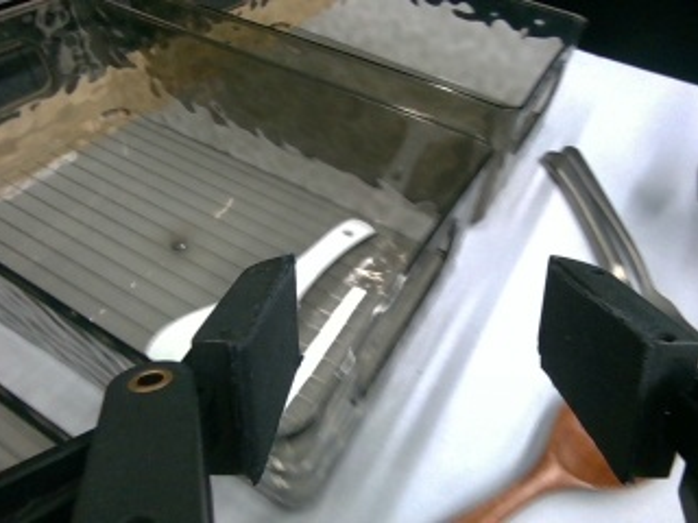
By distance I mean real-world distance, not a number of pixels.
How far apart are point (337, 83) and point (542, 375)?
180 mm

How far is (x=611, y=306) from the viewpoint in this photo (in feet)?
0.243

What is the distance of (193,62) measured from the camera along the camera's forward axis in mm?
269

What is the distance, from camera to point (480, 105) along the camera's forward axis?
22.0 cm

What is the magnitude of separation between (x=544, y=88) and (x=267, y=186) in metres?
0.170

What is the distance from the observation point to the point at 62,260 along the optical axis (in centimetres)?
24.3

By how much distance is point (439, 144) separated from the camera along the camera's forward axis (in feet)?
0.701

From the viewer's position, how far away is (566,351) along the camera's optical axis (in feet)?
0.283

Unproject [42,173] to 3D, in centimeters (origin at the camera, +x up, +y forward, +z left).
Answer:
(5.2, 28.5, 17.8)

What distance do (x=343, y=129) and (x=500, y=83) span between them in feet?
0.606

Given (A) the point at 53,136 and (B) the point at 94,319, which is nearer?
(B) the point at 94,319

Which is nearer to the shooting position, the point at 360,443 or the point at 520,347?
the point at 360,443

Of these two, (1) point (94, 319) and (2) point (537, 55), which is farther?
(2) point (537, 55)

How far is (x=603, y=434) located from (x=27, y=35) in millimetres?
333

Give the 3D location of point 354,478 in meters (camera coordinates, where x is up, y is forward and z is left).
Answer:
(-0.084, 0.182, -0.003)

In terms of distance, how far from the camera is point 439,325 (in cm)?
22.8

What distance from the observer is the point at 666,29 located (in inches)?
20.06

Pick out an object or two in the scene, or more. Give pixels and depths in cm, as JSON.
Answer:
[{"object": "white utensil", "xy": [332, 256], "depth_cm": 25.1}]
